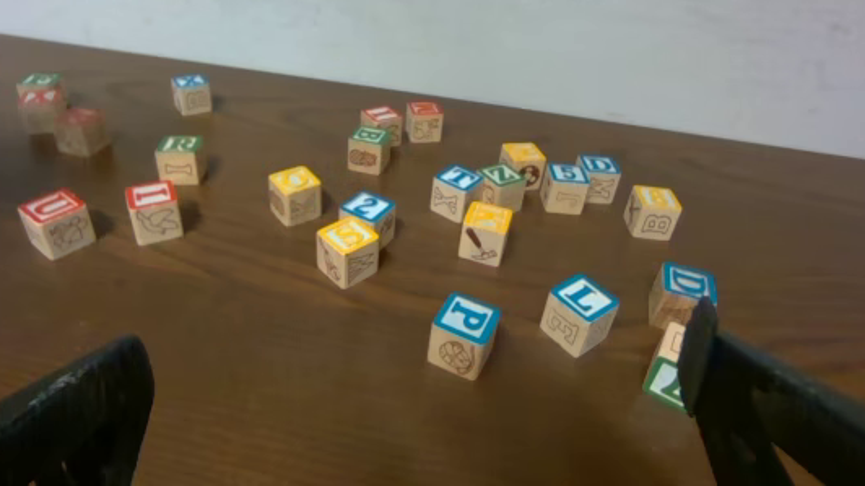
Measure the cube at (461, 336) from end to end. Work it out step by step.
True size: about 4.0 cm
Edge pixels: (448, 370), (476, 302)
Size in pixels = sqrt((476 - 448)^2 + (370 - 302)^2) = 74 px
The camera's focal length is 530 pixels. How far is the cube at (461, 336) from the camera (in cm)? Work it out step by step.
Depth = focal length * true size / size in pixels = 530 * 4.0 / 74 = 28.6 cm
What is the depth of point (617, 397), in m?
0.290
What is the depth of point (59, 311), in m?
0.306
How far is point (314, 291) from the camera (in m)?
0.338
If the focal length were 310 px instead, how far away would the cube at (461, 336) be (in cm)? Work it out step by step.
Depth = focal length * true size / size in pixels = 310 * 4.0 / 74 = 16.8 cm
